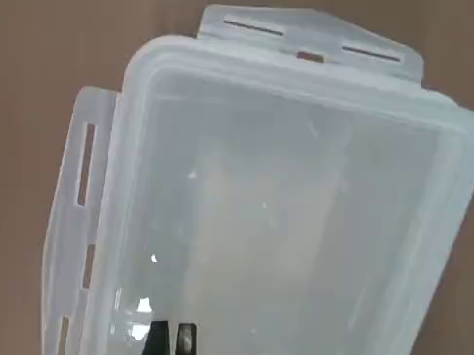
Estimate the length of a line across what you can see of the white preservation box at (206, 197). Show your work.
Actual size ≈ 25.5 cm
Endpoints: (59, 174), (454, 237)
Size in the image = √((454 − 59)² + (237 − 174)²) = 400 px
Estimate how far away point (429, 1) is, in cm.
24.7
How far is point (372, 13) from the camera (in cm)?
25.0
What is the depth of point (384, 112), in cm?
16.1
